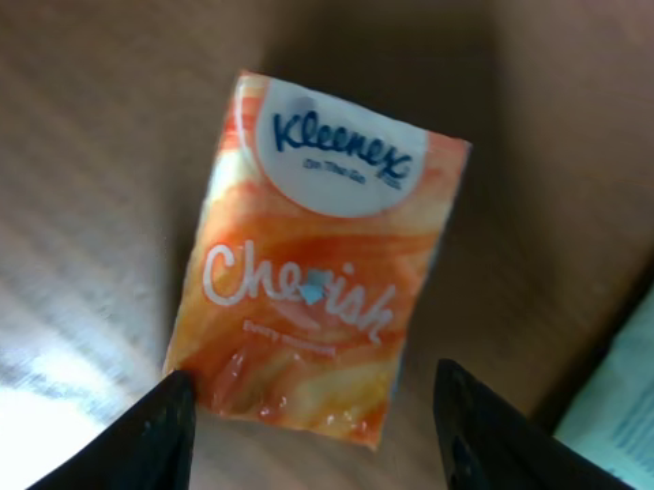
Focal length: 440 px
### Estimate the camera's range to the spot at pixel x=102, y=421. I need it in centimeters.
10.8 cm.

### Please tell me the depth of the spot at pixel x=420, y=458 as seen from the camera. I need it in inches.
5.3 in.

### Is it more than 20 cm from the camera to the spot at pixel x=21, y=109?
No.

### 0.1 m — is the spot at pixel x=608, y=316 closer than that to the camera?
No.

